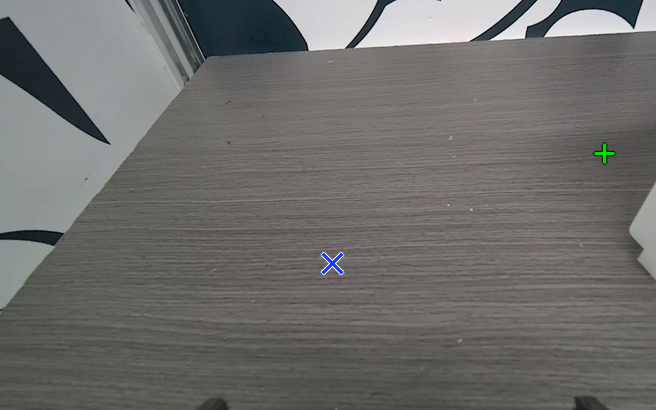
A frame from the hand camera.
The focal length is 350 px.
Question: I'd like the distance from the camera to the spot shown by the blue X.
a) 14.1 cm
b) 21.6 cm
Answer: b

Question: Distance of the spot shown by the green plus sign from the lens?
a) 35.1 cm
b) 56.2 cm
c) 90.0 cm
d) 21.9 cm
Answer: d

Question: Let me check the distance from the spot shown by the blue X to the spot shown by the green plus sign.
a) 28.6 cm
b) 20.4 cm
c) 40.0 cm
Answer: b

